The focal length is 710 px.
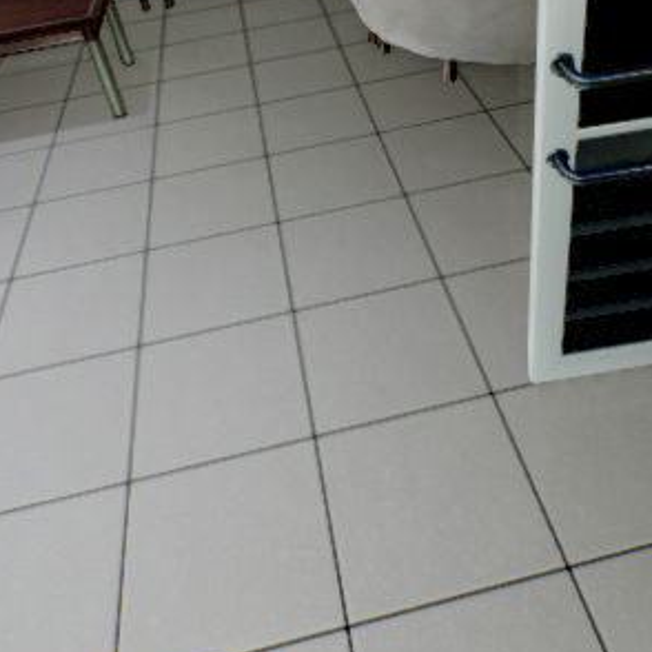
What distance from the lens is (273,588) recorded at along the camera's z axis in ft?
5.66

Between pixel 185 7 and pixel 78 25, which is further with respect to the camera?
pixel 185 7

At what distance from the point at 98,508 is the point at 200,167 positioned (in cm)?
161

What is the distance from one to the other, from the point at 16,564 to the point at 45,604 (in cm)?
15

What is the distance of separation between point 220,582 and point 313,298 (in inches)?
36.8

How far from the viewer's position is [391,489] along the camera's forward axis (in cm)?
185

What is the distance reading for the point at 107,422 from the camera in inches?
84.5

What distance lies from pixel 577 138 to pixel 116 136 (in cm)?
254

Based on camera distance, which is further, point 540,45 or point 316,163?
point 316,163

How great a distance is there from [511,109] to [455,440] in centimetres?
175

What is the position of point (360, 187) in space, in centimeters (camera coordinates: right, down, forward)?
(14, -56, 278)

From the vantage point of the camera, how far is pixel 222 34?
4.11 metres

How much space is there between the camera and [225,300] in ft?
7.99

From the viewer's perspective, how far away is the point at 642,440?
181cm

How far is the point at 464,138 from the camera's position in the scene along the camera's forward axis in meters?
2.91

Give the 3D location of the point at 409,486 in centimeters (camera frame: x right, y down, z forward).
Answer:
(21, 39, 184)

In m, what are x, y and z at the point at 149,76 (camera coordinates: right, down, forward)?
(-0.97, -1.39, 3.83)

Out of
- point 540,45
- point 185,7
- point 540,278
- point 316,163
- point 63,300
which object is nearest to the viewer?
point 540,45

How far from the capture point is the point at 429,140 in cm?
294

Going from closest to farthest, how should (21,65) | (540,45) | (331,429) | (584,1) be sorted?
1. (584,1)
2. (540,45)
3. (331,429)
4. (21,65)

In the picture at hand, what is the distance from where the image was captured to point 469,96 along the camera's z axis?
124 inches

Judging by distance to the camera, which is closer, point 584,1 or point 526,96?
point 584,1

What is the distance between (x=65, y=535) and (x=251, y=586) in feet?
1.70
